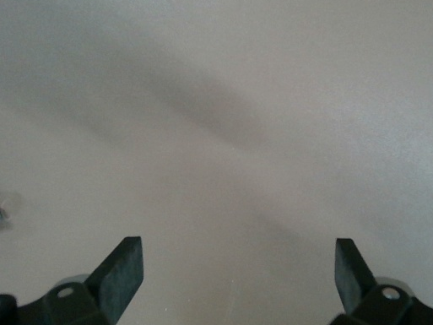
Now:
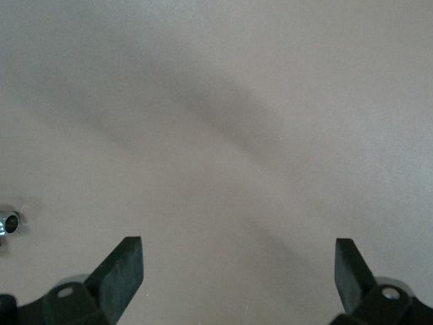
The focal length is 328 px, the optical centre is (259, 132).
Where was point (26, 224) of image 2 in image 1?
[8, 220]
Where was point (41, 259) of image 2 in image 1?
[27, 252]
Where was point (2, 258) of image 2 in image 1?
out of view
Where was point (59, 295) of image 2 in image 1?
on the gripper
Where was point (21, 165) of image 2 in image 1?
out of view
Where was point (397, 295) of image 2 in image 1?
on the gripper
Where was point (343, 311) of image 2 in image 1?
on the gripper
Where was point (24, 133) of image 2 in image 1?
out of view
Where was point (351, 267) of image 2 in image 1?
on the gripper
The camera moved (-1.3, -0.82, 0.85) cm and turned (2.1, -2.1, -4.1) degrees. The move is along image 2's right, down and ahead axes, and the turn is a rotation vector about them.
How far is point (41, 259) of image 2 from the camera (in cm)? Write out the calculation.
Same point in image 1: (27, 252)
Lens distortion: small
Without the rotation = (27, 252) rotated by (-2.1, 2.1, 4.1) degrees = (34, 246)
Shift in y = 246 - 259 = -13 px
Pixels from centre = 246 - 132 = 114 px
Depth = (focal length * move down - pixels from centre * move ahead) / shift = (328 * (-0.82) - 114 * 0.85) / (-13) = (-268.96 - 96.9) / (-13) = -365.86 / (-13) = 28.1 cm
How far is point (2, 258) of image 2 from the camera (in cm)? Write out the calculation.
Same point in image 1: out of view, so can't triangulate
Depth by eye ≈ 28.0 cm
